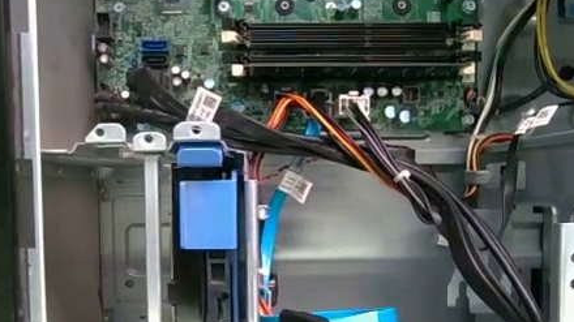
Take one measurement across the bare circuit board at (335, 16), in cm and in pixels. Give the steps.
Real span ~ 24.0 cm
Edge pixels: (98, 16), (478, 16)
Span in the image = 478 - 98 = 380 px
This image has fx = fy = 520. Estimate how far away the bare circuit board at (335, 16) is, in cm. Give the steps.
Distance = focal length * real span / span in the image = 520 * 24.0 / 380 = 32.8 cm
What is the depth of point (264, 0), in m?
0.327
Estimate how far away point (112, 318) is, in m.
0.350
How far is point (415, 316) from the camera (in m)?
0.359
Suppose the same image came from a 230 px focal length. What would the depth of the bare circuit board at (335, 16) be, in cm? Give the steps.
Distance = focal length * real span / span in the image = 230 * 24.0 / 380 = 14.5 cm
